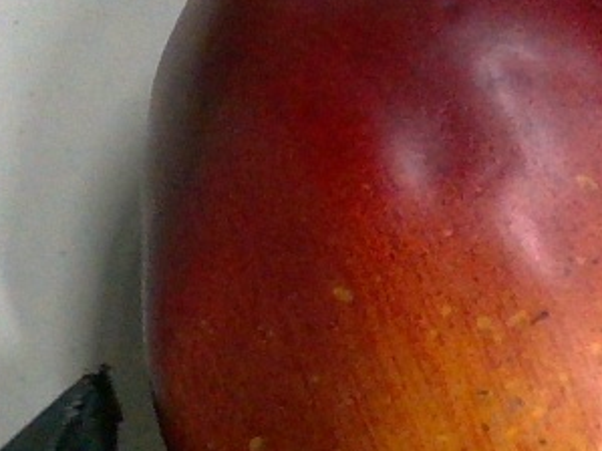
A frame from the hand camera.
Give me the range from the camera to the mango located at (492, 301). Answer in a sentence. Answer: The z-distance from the camera to the mango located at (492, 301) is 6.4 centimetres.
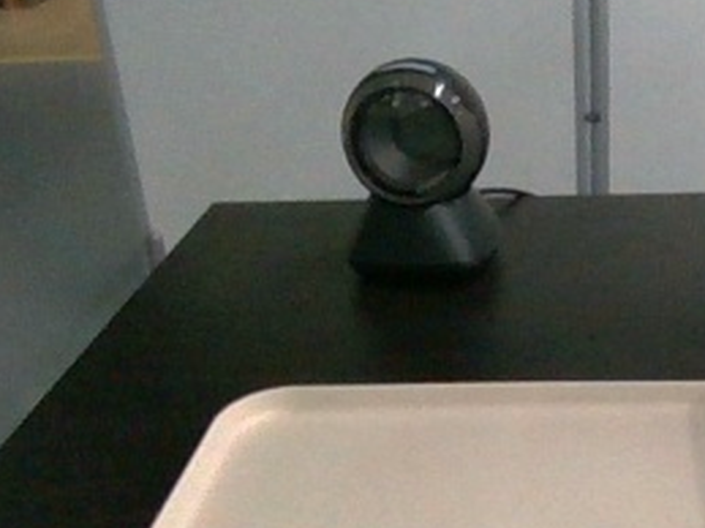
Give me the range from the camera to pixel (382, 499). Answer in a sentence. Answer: The z-distance from the camera to pixel (382, 499) is 50.6 centimetres.
